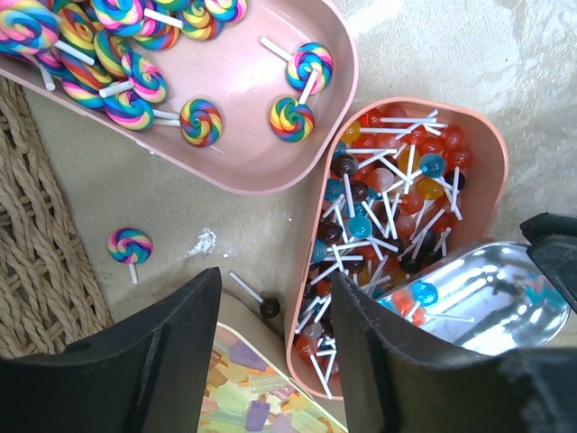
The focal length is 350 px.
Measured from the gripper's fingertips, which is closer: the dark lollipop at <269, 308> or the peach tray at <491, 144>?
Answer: dark lollipop
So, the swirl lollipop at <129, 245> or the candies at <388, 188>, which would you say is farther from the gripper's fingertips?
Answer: swirl lollipop
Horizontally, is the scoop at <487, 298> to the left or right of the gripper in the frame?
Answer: right
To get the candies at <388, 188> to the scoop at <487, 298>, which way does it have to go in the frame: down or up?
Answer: down
